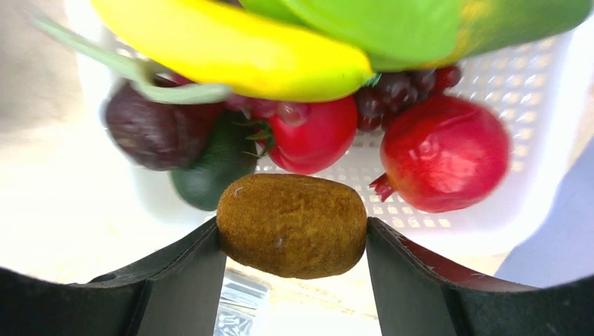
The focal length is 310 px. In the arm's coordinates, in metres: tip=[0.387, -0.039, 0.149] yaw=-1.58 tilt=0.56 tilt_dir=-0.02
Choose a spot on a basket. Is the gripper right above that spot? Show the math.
Basket: pixel (529, 78)
Where the gripper would land: (298, 225)
Error right in the image ≈ 0.138 m
Error up in the image ≈ 0.072 m
Image right, in the arm's axes = (cos(yaw), sin(yaw)) = (cos(-1.58), sin(-1.58)) = (-0.009, -1.000)
Image up, in the arm's axes = (-sin(yaw), cos(yaw)) = (1.000, -0.009)
Move = error right × image right + error up × image up = 0.138 × (-0.009, -1.000) + 0.072 × (1.000, -0.009) = (0.071, -0.139) m
Target = tip + move = (0.387, -0.039) + (0.071, -0.139) = (0.458, -0.178) m
Length of the move = √(0.071² + (-0.139)²) = 0.156 m
Lined up (within 0.02 m)? 0.156 ≥ 0.02, so no
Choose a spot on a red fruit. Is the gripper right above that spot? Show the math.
Red fruit: pixel (444, 150)
Where the gripper would land: (298, 225)
Error right in the image ≈ 0.082 m
Error up in the image ≈ 0.032 m
Image right, in the arm's axes = (cos(yaw), sin(yaw)) = (cos(-1.58), sin(-1.58)) = (-0.009, -1.000)
Image up, in the arm's axes = (-sin(yaw), cos(yaw)) = (1.000, -0.009)
Move = error right × image right + error up × image up = 0.082 × (-0.009, -1.000) + 0.032 × (1.000, -0.009) = (0.031, -0.082) m
Target = tip + move = (0.387, -0.039) + (0.031, -0.082) = (0.418, -0.121) m
Length of the move = √(0.031² + (-0.082)²) = 0.088 m
Lined up (within 0.02 m)? 0.088 ≥ 0.02, so no
